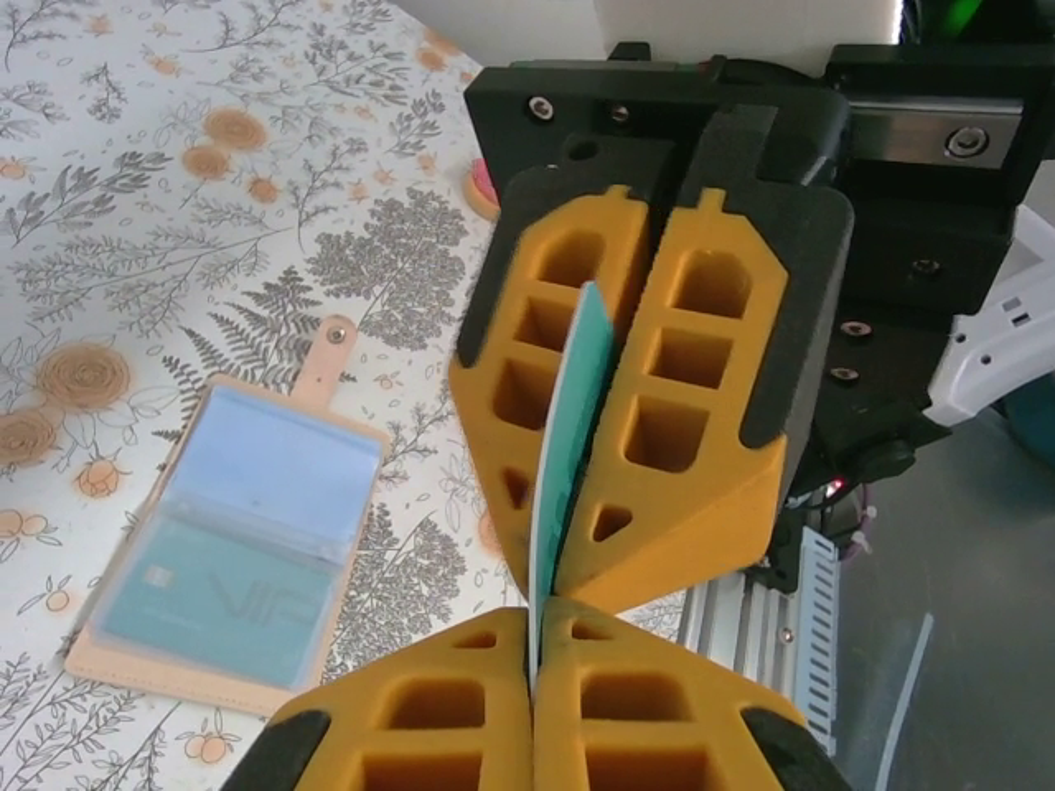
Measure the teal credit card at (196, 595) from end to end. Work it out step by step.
True size: about 9.1 cm
Opposite edges: (126, 573), (318, 634)
Size in pixels = sqrt((318 - 126)^2 + (634 - 573)^2) = 201 px
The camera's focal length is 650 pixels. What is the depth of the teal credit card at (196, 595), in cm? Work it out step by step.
Depth = focal length * true size / size in pixels = 650 * 9.1 / 201 = 29.4 cm
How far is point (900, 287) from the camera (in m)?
0.124
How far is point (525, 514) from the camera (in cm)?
9.6
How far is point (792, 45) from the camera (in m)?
0.118
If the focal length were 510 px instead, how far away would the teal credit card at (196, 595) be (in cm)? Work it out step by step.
Depth = focal length * true size / size in pixels = 510 * 9.1 / 201 = 23.1 cm
